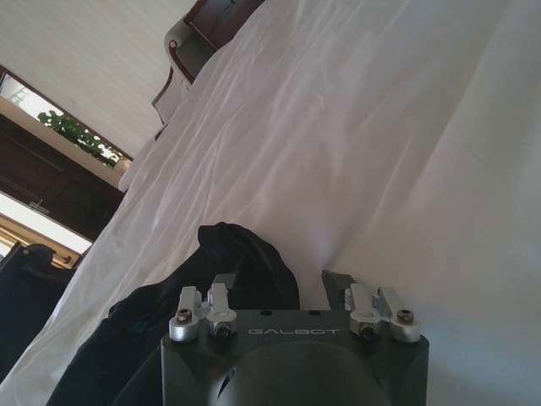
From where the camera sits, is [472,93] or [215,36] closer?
[472,93]

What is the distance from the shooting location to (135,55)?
3389 millimetres

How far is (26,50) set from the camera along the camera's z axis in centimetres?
347.9

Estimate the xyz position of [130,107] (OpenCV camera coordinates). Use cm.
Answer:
(-157.7, -114.5, 383.5)

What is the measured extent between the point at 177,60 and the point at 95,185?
289.0cm

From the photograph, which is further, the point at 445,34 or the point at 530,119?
the point at 445,34

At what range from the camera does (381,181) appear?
0.710 feet

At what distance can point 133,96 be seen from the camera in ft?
12.215

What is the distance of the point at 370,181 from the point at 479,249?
0.090 meters

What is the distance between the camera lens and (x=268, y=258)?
8.90 inches

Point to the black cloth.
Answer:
(186,275)

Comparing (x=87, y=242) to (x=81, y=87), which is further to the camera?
(x=87, y=242)

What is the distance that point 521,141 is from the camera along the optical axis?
0.511 feet

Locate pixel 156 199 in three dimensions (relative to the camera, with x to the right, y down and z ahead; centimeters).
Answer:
(-20.7, -1.3, 62.7)

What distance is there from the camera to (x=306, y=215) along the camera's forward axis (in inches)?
9.74

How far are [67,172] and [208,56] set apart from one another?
286.1 cm

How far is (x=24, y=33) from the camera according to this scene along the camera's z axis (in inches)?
131.85

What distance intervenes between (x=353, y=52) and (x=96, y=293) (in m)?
0.518
